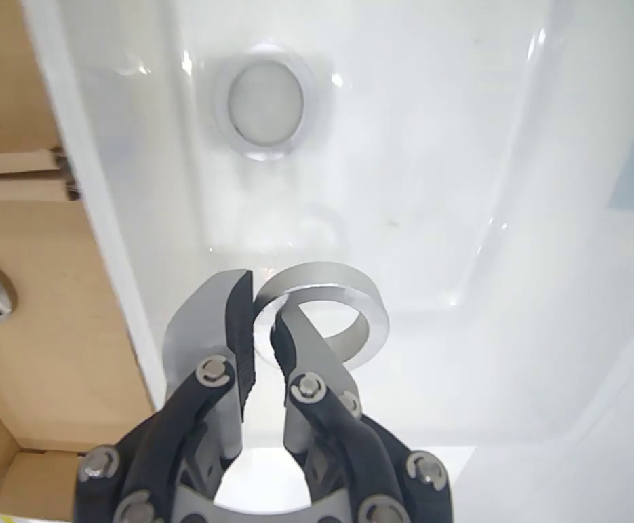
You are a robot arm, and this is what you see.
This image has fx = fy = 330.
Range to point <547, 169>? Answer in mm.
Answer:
201 mm
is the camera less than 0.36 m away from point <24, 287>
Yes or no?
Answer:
yes
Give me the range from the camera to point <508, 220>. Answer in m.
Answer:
0.213 m
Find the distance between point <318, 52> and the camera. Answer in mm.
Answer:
164 mm
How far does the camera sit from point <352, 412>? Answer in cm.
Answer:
8.4 cm
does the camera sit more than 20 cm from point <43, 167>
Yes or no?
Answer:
no
